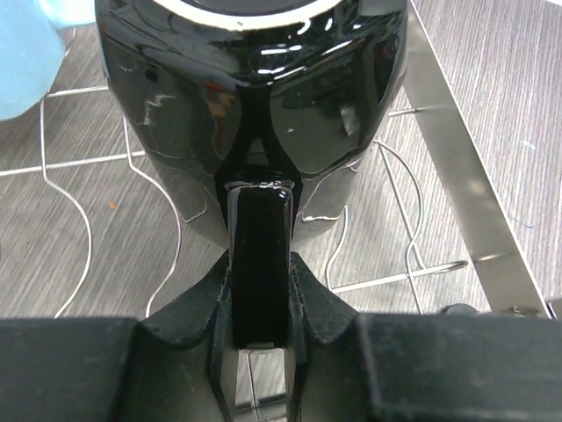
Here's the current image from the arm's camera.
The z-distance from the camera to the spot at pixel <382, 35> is 7 centimetres.
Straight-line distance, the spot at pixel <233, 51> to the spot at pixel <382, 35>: 3 centimetres.
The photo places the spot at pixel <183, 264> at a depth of 21 centimetres.
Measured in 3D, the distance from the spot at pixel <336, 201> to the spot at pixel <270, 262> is 3 centimetres.
